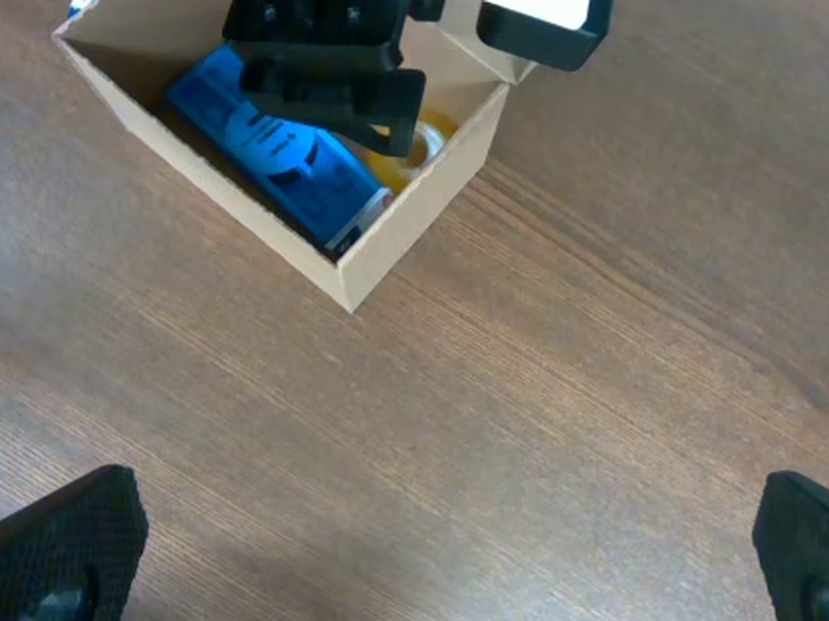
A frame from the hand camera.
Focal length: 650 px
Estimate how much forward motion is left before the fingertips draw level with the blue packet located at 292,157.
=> Something like 310 mm.
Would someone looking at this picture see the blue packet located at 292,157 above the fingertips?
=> Yes.
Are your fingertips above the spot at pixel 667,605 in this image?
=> Yes.
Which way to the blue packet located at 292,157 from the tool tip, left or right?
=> Left, as far as I can tell.
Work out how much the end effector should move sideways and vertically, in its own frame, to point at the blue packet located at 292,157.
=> It's 99 mm to the left and 34 mm down.
